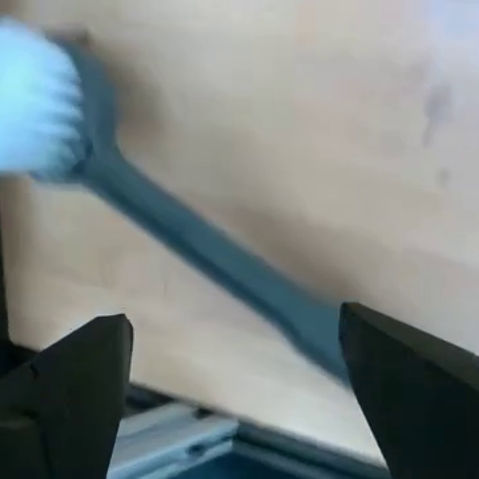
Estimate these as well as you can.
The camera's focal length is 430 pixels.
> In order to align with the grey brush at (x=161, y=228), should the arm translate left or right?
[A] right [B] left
[B] left
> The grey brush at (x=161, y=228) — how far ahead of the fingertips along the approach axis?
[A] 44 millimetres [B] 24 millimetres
[B] 24 millimetres
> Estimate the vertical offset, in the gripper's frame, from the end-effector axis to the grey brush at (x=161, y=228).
16 millimetres up
